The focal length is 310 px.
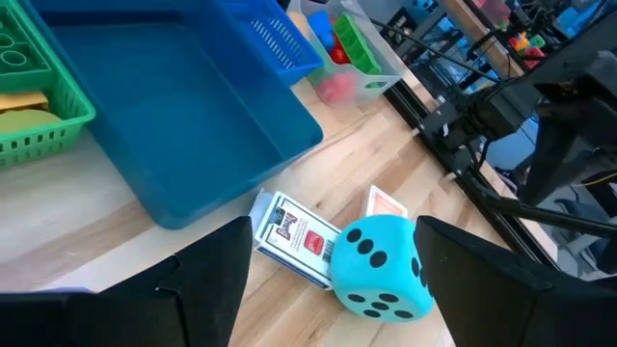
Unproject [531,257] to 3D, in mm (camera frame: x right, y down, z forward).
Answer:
(413, 152, 576)

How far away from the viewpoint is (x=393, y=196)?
0.471m

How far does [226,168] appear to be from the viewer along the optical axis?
1.098ft

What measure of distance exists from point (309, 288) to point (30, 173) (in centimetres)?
25.6

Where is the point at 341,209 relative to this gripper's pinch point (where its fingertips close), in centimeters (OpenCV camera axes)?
(3.0, 2.3, 28.7)

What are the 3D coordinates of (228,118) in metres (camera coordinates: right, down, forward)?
(-0.098, -0.070, 0.372)

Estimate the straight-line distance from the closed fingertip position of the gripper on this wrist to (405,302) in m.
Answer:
0.198

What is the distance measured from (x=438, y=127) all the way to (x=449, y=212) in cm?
17.0

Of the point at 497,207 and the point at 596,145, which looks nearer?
the point at 596,145

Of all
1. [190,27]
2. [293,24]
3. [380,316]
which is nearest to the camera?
[380,316]

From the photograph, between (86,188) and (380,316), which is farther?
(380,316)

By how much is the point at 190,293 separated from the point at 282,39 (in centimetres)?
45.7

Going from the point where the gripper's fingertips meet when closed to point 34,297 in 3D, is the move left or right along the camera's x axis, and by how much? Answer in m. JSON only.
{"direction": "left", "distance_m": 0.041}

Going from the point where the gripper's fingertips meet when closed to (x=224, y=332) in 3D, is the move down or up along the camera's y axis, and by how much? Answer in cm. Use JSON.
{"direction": "down", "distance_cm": 2.1}

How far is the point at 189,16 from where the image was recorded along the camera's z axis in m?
0.390

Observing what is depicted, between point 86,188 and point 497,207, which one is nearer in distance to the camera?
point 86,188

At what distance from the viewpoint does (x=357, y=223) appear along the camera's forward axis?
0.325 m

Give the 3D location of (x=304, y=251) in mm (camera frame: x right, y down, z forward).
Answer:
(-6, 74, 312)

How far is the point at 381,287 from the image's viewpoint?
26.7 cm

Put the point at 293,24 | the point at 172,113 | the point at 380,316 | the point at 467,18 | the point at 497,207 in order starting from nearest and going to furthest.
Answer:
1. the point at 380,316
2. the point at 172,113
3. the point at 293,24
4. the point at 497,207
5. the point at 467,18

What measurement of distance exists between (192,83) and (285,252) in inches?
8.92

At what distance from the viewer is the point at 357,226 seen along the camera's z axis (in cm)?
32.0

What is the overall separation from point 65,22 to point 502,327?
41.5cm

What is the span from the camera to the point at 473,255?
0.247 feet

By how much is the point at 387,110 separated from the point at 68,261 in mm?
526

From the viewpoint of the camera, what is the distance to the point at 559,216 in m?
0.516

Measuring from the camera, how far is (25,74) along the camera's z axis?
8.49 inches
